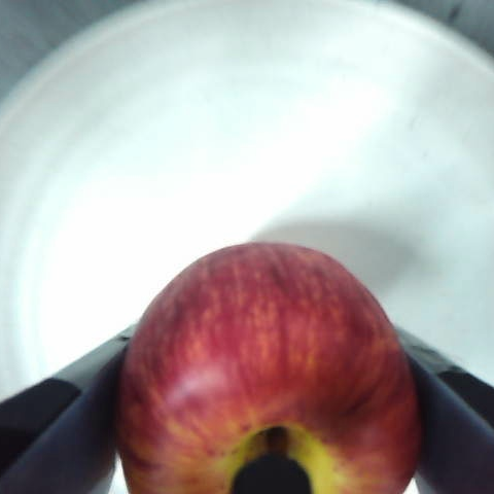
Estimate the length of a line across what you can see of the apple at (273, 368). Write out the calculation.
True size ≈ 6.1 cm
Edges: (121, 368), (409, 368)
Apparent size = 409 − 121 = 288 px
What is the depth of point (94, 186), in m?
0.157
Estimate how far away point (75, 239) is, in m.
0.161
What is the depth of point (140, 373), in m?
0.092
